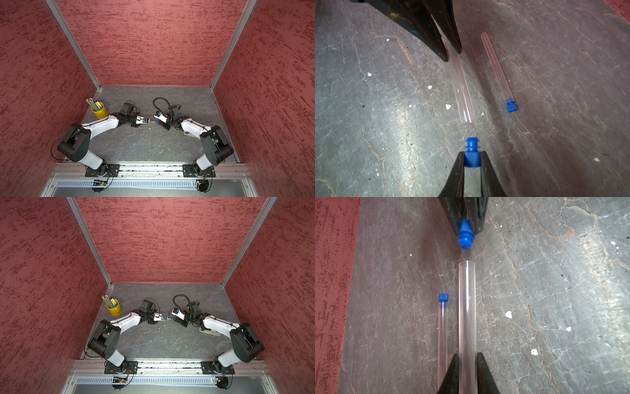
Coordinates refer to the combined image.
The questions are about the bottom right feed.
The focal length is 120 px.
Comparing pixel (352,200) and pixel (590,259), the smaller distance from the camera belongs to pixel (590,259).
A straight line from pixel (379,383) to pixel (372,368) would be forty millimetres long.
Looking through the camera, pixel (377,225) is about three hundred forty-six millimetres away.
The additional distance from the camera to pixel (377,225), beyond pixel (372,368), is eighty-eight millimetres.
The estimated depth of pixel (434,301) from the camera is two hundred fourteen millimetres.
